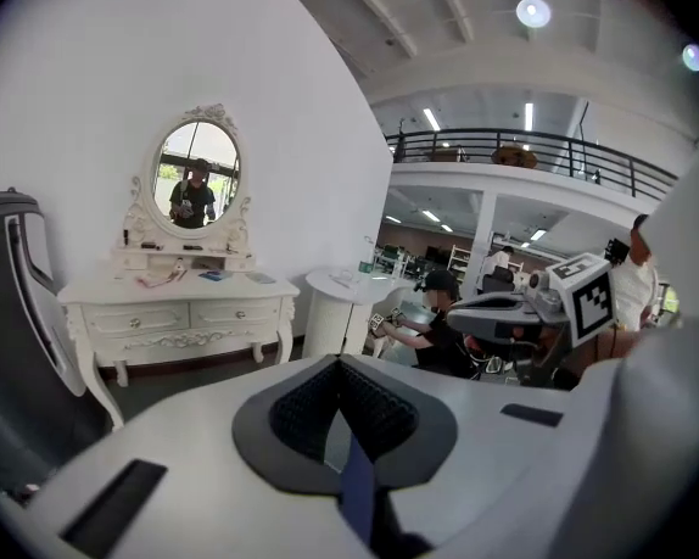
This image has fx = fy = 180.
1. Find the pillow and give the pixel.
No pillow in this image.
